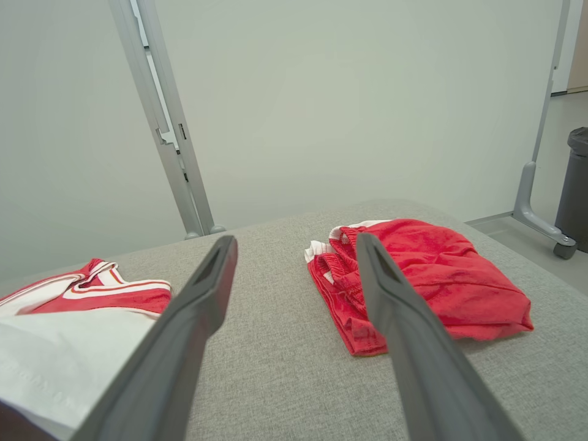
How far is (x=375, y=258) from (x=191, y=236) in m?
0.73

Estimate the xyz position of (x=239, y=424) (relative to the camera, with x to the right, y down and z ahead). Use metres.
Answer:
(-0.038, 0.141, 0.203)

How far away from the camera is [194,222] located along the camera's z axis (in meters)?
0.76

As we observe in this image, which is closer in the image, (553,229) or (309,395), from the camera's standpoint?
(309,395)

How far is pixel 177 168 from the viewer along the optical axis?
698mm

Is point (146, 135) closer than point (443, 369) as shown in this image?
No

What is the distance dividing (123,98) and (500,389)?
29.33 inches

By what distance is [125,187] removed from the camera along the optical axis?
0.68m

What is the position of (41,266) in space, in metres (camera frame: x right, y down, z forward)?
(-0.621, 0.114, 0.702)

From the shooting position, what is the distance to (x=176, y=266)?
389 millimetres

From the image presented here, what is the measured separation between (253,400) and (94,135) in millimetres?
651

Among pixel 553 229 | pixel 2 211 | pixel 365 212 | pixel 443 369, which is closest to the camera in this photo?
pixel 443 369

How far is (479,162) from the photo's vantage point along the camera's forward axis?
34.87 inches

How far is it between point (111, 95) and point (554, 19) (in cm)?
109.5

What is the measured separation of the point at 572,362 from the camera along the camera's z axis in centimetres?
22.1

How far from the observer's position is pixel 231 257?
0.318ft

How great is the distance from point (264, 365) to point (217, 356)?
0.04 m

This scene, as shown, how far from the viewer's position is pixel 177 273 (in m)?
0.37

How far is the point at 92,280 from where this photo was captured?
367 mm

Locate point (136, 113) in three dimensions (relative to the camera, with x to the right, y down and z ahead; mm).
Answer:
(-338, -229, 628)

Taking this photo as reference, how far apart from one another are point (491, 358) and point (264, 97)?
63.4 cm

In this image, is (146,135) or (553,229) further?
(553,229)

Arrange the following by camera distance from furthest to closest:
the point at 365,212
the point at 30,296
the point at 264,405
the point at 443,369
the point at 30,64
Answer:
the point at 30,64
the point at 365,212
the point at 30,296
the point at 264,405
the point at 443,369
